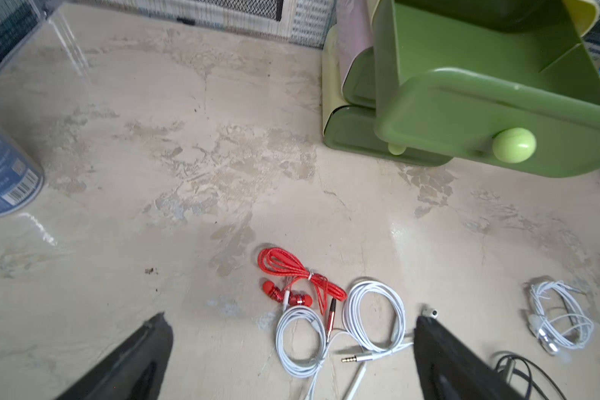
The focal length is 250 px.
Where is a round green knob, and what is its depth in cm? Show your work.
Position in the image: (514, 142)
Edge pixels: (510, 129), (518, 162)
Size in the image = sqrt((518 - 510)**2 + (162 - 129)**2) = 34 px
Physical size ~ 2.3 cm
Distance = focal length * physical size / size in the image = 250 * 2.3 / 34 = 16.9 cm
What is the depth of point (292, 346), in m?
0.240
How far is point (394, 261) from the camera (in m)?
0.305
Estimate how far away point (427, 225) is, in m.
0.341
